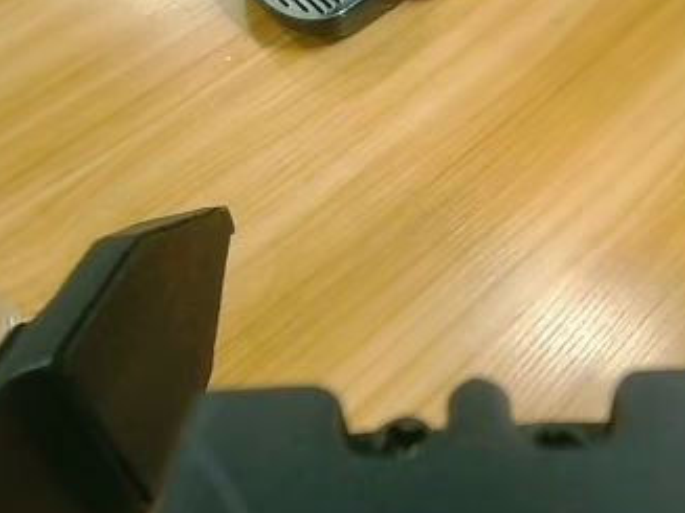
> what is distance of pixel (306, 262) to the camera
333 mm
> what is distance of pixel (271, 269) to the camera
332 mm
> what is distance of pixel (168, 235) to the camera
103 mm
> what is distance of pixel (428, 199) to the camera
344 mm
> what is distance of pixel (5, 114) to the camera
365 mm
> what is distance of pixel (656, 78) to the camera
372 mm
